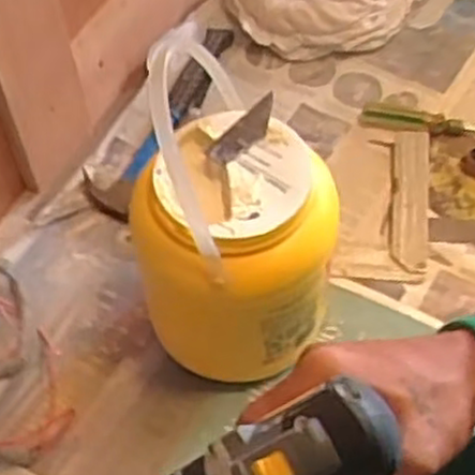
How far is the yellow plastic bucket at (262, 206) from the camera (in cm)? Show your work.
Edges: (222, 66), (183, 369)
True span ≈ 24.5 cm
Span in the image = √((222 - 183)² + (369 - 66)²) = 305 px
Focal length ≈ 820 px
Distance = focal length · true span / span in the image = 820 · 24.5 / 305 = 65.9 cm
